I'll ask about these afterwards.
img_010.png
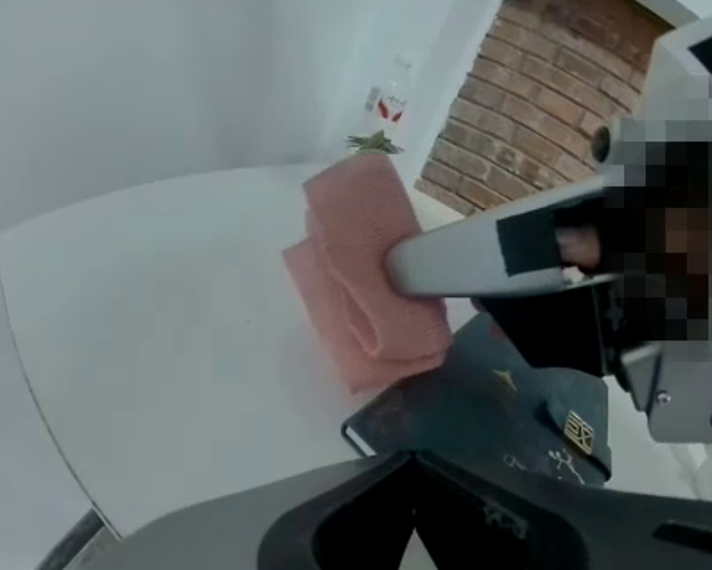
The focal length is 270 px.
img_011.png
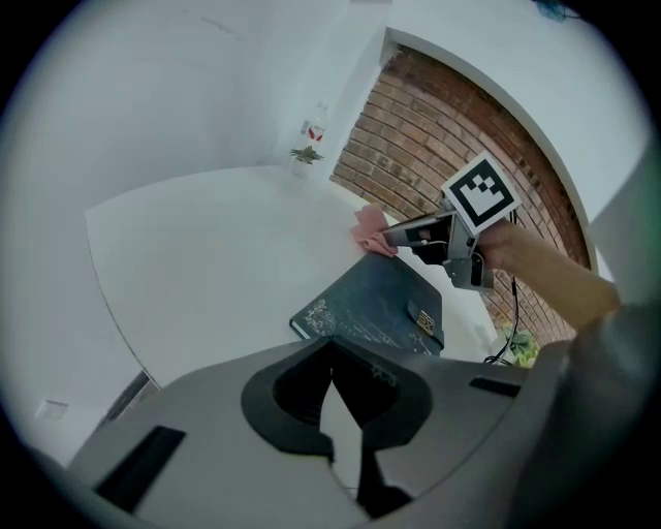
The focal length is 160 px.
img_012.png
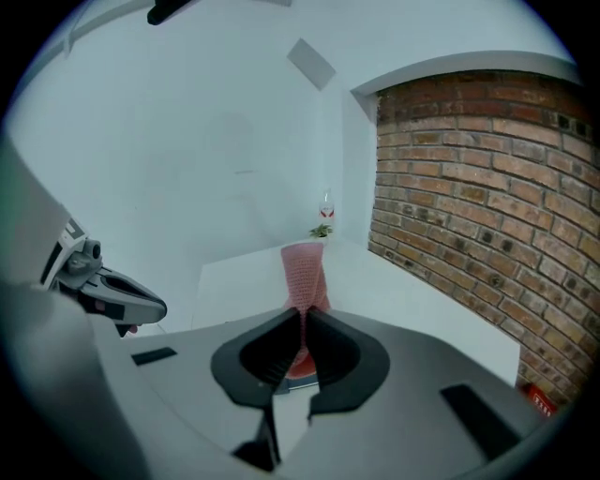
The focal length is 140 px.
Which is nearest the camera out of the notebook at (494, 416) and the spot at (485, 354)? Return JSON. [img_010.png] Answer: {"answer": "notebook at (494, 416)"}
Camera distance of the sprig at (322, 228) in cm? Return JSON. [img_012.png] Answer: {"answer_cm": 54}
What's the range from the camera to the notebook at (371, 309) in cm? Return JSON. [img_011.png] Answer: {"answer_cm": 14}
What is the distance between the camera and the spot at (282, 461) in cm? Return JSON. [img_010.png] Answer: {"answer_cm": 10}
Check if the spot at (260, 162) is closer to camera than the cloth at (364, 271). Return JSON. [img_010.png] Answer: {"answer": false}
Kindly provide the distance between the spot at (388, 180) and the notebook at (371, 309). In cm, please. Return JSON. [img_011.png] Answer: {"answer_cm": 66}
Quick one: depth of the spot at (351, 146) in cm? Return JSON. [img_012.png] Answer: {"answer_cm": 53}
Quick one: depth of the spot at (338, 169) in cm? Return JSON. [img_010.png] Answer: {"answer_cm": 13}
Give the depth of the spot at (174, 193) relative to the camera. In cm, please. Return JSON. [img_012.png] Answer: {"answer_cm": 41}
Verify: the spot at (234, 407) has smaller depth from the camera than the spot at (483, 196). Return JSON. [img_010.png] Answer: {"answer": true}
